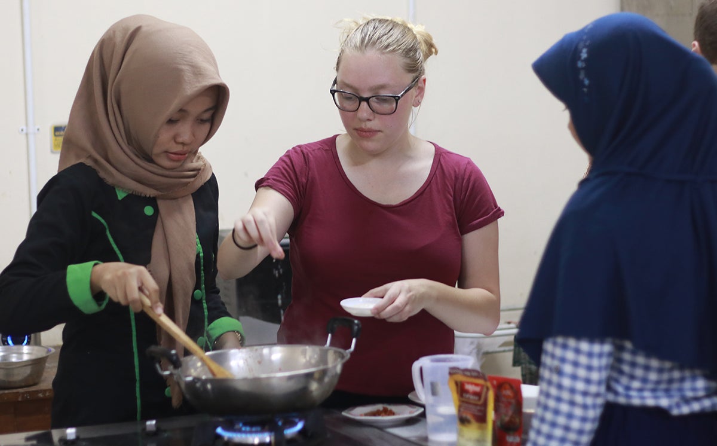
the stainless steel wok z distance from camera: 2.0 metres
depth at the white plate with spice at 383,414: 2.2 metres
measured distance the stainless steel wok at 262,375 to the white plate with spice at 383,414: 0.3 metres
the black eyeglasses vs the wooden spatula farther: the black eyeglasses
